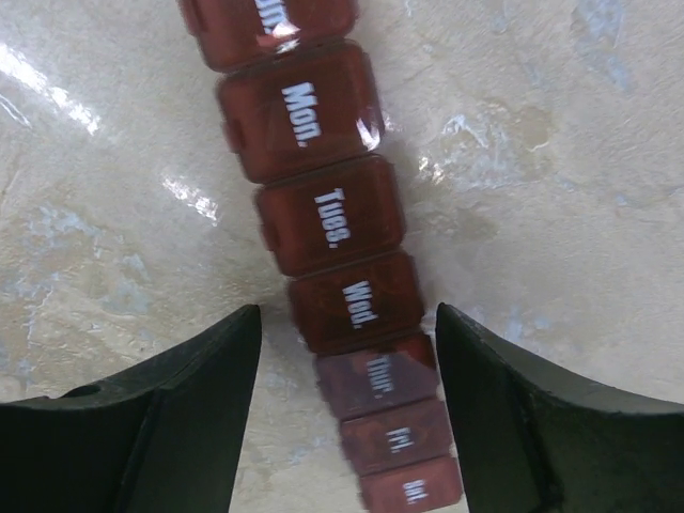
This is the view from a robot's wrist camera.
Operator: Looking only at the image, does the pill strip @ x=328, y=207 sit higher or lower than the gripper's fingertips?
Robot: higher
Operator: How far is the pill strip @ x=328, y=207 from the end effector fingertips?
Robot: 4.8 cm
